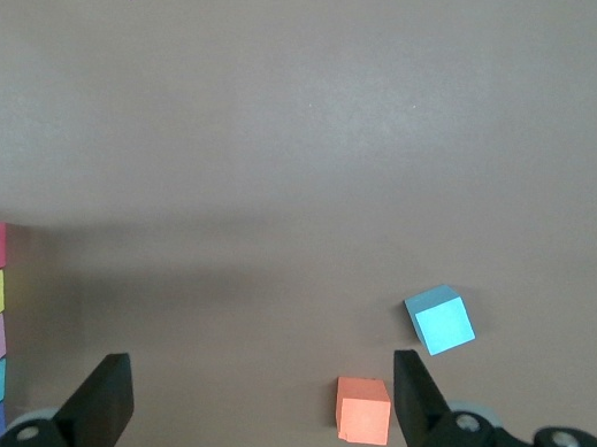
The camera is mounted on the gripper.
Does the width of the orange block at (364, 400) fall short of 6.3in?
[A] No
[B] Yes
B
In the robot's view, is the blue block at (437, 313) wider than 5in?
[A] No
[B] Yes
A
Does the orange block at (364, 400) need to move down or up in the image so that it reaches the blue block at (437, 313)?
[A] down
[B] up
B
